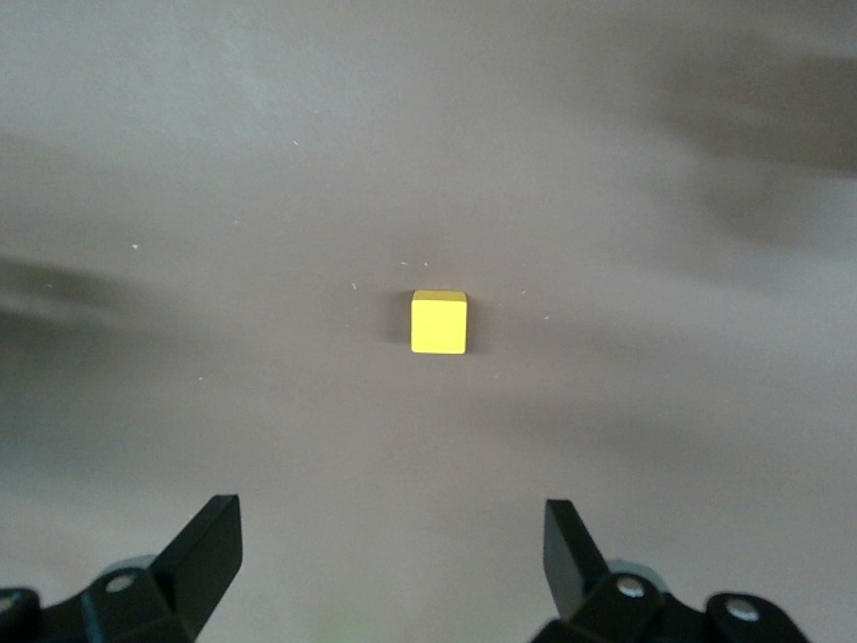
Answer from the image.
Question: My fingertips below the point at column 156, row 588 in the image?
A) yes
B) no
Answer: B

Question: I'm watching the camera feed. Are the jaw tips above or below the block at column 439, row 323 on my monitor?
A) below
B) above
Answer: A

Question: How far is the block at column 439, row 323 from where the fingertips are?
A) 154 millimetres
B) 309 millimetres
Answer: B

